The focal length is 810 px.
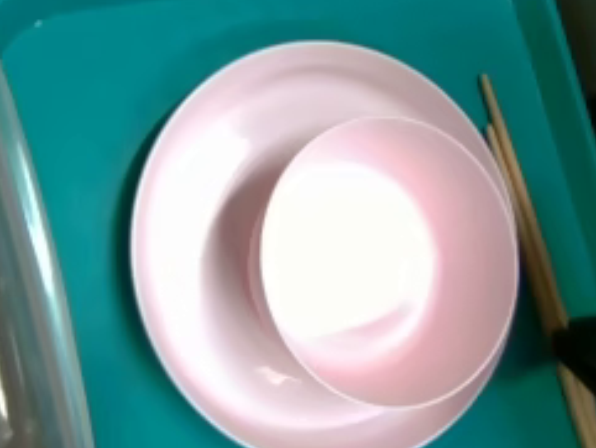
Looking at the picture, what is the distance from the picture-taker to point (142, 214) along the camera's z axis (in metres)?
0.32

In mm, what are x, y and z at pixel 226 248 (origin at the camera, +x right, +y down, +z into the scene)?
(-30, 11, 346)

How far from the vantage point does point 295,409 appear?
1.126 ft

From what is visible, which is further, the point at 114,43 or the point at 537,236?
the point at 537,236

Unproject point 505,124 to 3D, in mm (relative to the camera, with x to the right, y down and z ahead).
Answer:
(109, -52, 418)

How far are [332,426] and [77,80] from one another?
182mm

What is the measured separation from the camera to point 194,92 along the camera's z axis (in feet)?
1.09

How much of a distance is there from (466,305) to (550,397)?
0.08 metres

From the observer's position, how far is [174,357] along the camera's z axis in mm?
322

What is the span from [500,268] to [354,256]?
2.59 inches

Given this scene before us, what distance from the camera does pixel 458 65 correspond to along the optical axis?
1.350 ft

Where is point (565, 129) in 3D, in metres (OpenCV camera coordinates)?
(0.143, -0.050, 0.426)

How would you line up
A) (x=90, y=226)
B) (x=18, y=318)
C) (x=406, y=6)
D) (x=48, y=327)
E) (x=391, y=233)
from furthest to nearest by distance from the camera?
(x=406, y=6), (x=391, y=233), (x=90, y=226), (x=18, y=318), (x=48, y=327)

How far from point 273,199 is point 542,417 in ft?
0.64

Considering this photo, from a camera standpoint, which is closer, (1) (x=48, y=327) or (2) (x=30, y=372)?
(1) (x=48, y=327)

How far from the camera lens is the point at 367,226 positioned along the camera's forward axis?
37.1cm

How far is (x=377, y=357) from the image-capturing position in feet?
1.17

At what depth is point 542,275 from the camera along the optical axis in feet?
1.34

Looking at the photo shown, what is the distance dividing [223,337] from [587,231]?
21.2cm

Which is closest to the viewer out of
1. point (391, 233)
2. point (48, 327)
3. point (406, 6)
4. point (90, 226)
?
point (48, 327)

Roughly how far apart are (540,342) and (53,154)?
254 mm

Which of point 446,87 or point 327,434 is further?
point 446,87

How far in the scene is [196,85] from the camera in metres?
0.36
